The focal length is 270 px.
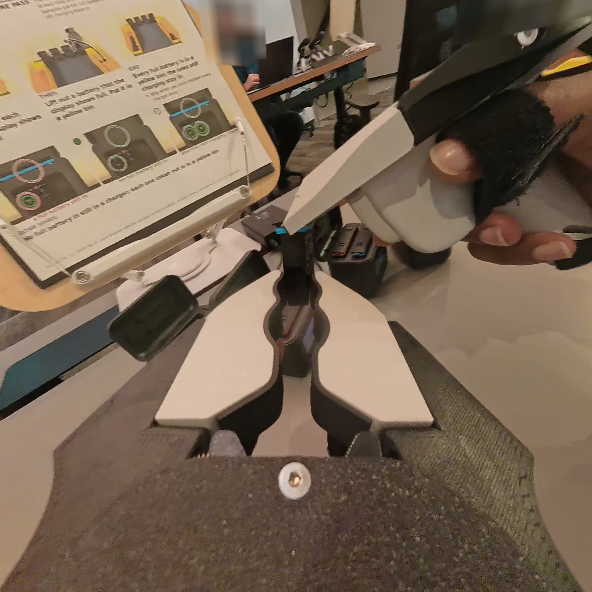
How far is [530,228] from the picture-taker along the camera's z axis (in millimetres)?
124

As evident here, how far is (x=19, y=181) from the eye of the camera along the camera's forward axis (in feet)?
0.845

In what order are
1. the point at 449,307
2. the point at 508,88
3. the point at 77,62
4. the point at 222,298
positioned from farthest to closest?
1. the point at 77,62
2. the point at 449,307
3. the point at 222,298
4. the point at 508,88

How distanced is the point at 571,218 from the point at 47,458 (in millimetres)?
414

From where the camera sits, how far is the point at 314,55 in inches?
72.00

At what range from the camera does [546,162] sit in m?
0.081

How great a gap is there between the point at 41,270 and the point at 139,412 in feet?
0.960

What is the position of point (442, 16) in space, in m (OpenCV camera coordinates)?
(0.435, -0.824, 0.786)

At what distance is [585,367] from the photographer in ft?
0.587

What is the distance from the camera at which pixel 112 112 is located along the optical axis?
0.284 m

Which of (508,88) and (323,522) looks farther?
(508,88)

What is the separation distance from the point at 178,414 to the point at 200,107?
1.200 ft

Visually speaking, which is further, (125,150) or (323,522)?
(125,150)

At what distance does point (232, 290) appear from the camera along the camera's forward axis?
0.754ft

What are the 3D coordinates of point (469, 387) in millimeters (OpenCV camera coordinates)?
(124, 65, 191)

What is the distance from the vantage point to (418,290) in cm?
27.3

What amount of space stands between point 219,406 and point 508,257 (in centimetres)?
15.2

